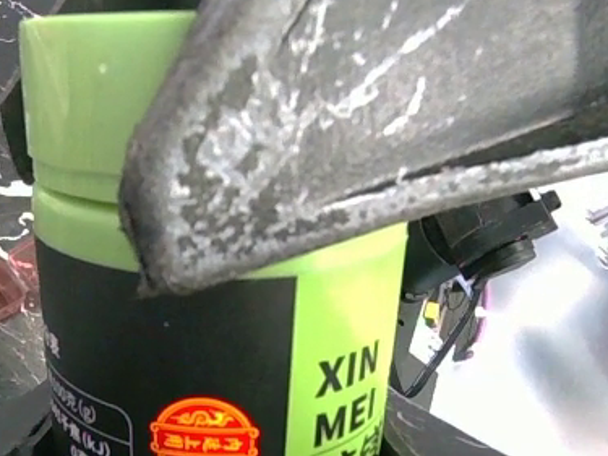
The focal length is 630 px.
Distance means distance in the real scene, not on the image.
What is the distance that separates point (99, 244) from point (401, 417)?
0.057 metres

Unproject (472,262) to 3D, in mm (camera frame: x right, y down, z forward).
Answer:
(116, 25, 458)

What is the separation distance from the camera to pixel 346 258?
0.073 m

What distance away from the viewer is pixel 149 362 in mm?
71

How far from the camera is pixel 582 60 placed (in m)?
0.067

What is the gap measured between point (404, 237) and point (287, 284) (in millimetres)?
22

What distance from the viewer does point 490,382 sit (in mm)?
553

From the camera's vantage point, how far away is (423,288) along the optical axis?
0.488 m

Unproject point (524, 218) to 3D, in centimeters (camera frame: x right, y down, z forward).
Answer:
(14.1, -0.5, 42.9)

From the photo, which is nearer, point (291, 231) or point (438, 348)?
point (291, 231)

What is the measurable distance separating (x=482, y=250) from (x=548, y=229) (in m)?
0.044

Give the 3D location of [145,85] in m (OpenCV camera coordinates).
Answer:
(-0.016, -0.014, 0.063)

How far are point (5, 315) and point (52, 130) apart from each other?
0.297 m

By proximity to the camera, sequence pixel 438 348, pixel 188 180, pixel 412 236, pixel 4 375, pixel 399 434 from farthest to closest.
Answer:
pixel 438 348 > pixel 412 236 > pixel 4 375 > pixel 399 434 > pixel 188 180

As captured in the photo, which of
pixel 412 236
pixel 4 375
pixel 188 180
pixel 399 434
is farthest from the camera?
pixel 412 236

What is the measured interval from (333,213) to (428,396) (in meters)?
0.472

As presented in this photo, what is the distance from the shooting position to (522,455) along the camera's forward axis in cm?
53.4

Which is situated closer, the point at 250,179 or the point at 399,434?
the point at 250,179

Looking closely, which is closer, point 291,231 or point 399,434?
point 291,231

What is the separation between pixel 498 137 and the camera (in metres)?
0.064

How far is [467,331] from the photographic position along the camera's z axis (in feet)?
1.845

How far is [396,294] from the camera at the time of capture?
87mm
